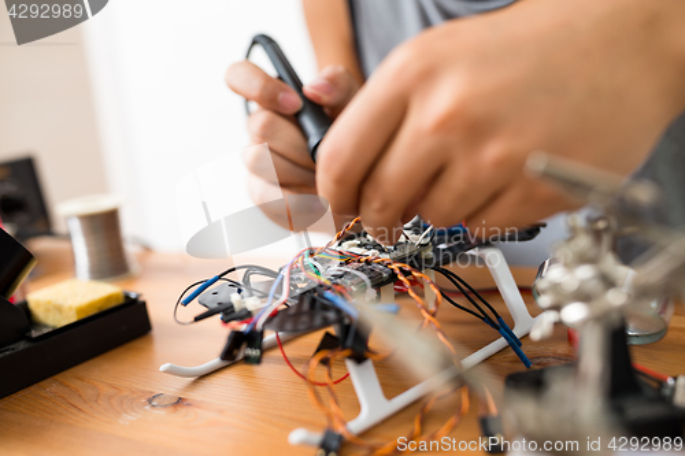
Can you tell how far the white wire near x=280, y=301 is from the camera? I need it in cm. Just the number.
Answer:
31.6
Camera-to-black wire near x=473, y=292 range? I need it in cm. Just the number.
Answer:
37.6
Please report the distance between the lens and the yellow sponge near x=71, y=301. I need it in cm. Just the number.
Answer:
41.2
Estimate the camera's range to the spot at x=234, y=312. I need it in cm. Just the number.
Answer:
33.1
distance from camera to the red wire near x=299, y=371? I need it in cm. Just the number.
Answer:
35.8
